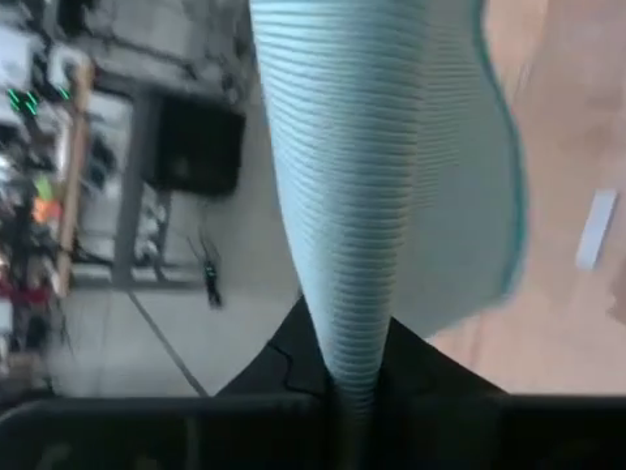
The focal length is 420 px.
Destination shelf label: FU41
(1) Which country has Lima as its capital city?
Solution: Lima is the capital of Peru.
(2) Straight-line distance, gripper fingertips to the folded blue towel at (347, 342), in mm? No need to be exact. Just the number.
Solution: 37
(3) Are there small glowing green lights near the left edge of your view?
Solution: Yes, a few green lights are glowing near the left edge.
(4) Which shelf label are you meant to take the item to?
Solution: FU41
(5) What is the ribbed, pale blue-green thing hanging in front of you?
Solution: A cloth or towel
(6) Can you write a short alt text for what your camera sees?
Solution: A robot's gripper holds up a light-coloured cloth beside a wooden surface, with a cluttered workspace in the background.
